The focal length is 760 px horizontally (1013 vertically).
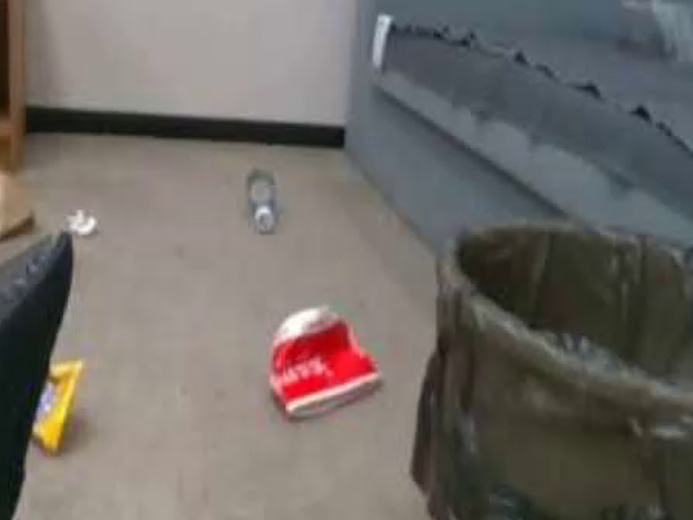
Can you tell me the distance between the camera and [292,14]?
71.93 inches

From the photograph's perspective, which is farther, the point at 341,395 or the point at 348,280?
the point at 348,280

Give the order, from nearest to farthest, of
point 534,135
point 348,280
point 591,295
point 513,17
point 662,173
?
point 591,295, point 662,173, point 534,135, point 348,280, point 513,17

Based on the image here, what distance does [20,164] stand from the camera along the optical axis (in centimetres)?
147.0

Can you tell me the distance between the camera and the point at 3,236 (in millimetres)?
1156

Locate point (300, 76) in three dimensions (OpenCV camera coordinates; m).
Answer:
(-0.119, -0.342, 1.879)

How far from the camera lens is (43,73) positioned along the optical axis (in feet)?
5.500

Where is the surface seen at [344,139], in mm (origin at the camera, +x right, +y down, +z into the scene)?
(-8, -232, 1957)

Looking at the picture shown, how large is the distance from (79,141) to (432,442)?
1.377 metres

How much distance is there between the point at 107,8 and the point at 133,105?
0.590ft

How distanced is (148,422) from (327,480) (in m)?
0.200

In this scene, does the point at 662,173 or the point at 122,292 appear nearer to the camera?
the point at 662,173

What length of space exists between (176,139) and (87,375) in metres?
0.997

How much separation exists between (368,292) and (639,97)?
45.6cm

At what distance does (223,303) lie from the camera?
1087mm

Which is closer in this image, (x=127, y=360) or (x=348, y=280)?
(x=127, y=360)

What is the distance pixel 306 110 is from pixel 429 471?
4.800ft

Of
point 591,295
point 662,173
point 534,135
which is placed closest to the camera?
point 591,295

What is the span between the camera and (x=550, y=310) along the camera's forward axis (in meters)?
0.601

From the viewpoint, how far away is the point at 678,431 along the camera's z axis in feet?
1.240

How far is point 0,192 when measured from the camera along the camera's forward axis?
116.2cm

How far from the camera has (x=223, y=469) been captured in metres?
0.760

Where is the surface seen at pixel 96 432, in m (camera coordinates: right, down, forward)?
(-0.262, 0.136, 0.771)
